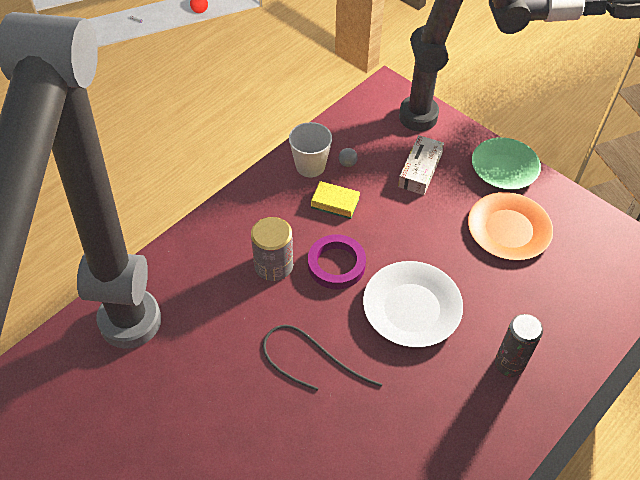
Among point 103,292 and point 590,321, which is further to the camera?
point 590,321

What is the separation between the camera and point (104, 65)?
111.79 inches

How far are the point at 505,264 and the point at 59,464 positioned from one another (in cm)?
86.6

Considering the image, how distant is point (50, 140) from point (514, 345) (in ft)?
2.529

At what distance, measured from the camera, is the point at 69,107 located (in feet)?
3.116

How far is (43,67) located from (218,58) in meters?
2.047

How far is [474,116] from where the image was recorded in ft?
8.855

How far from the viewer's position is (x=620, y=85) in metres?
2.088

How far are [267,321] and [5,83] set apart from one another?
1.913 meters

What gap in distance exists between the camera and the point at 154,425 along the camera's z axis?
49.17 inches

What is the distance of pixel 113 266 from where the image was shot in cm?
117.7

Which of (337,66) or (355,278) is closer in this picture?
(355,278)

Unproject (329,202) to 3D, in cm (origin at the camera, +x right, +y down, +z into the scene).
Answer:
(1.9, -7.4, 149.3)

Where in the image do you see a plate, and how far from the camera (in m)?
(413, 304), 1.383 m

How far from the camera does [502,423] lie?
4.120 feet

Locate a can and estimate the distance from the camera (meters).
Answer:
(272,248), 1.327 meters

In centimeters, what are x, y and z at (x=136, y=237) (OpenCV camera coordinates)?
(-57.9, -0.8, 237.8)

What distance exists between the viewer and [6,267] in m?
0.824

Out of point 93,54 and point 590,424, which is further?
point 93,54
